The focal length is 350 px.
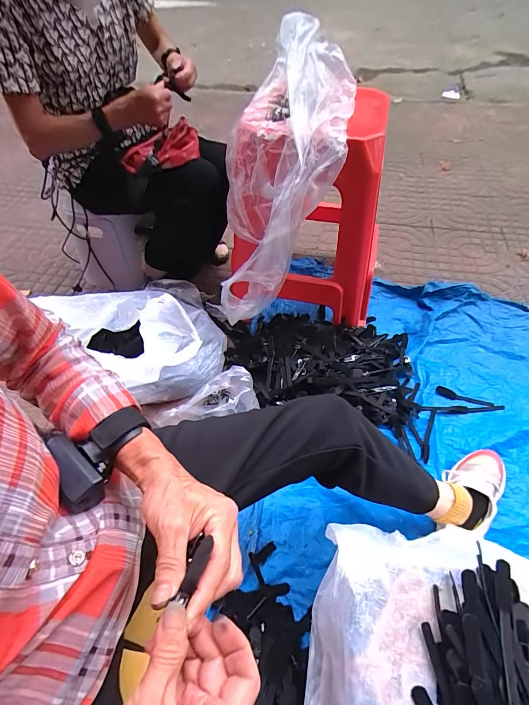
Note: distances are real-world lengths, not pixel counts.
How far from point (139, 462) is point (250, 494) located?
0.20 m

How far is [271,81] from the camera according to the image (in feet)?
2.83

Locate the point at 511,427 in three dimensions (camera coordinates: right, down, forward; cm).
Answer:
(59.7, 18.4, 83.5)

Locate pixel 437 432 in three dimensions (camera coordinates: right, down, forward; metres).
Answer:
(0.422, 0.196, 0.839)

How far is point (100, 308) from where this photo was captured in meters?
0.90

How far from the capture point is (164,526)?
0.26 meters

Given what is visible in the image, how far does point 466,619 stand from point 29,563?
1.473ft

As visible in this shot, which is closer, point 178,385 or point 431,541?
point 431,541

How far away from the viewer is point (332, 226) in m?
1.37

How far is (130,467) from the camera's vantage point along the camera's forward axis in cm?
31.0

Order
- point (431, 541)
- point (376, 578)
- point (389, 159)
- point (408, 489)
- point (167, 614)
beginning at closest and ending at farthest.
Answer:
point (167, 614)
point (376, 578)
point (431, 541)
point (408, 489)
point (389, 159)

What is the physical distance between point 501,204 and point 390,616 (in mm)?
1703

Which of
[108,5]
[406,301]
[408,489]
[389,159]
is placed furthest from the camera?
[389,159]

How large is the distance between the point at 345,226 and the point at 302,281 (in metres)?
0.20

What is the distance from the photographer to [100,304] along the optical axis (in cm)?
91.0

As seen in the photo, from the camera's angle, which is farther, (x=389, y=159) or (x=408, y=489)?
(x=389, y=159)

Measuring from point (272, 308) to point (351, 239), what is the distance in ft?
0.99

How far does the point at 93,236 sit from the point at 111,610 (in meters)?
0.99

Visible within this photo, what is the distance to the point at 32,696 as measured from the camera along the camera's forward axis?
0.823ft

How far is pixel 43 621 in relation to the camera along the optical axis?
24.7 cm

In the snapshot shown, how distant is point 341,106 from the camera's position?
73.7cm

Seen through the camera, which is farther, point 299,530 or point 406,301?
point 406,301

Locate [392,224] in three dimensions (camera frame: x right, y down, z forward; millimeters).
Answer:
(513, -509, 1426)
